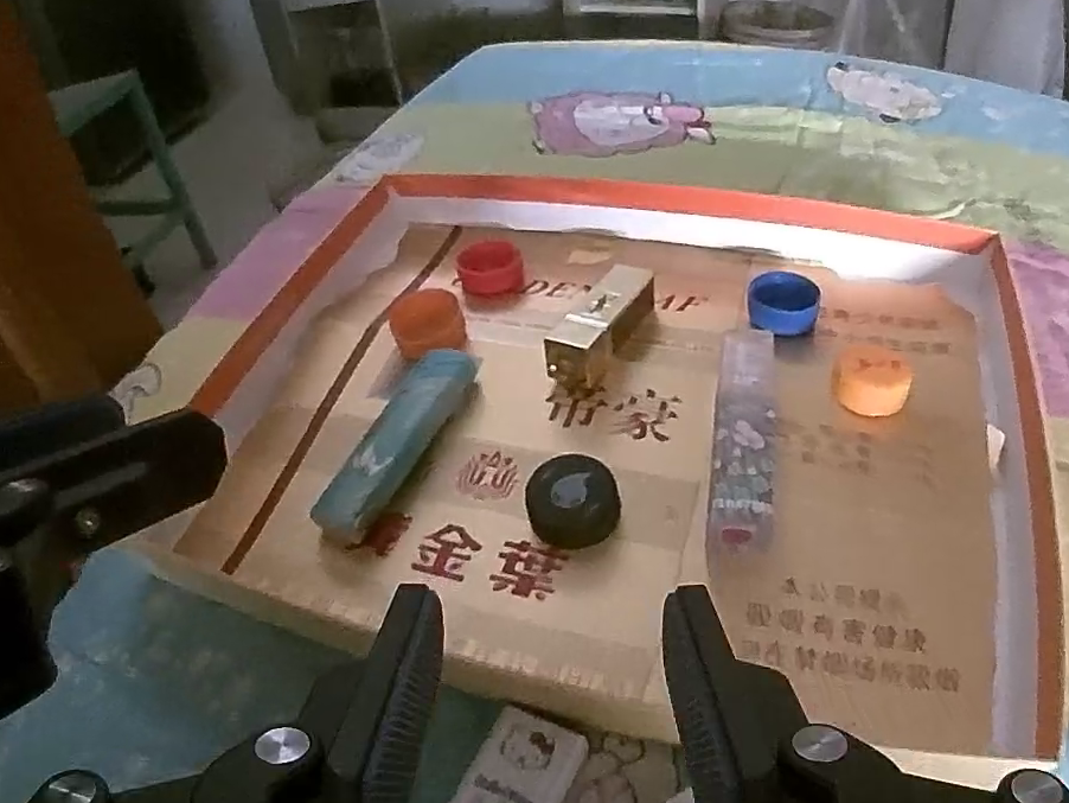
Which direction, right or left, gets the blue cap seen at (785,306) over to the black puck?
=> left
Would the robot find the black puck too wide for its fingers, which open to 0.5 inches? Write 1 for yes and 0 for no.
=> 1
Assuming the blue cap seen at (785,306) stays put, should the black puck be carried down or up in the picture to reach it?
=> up
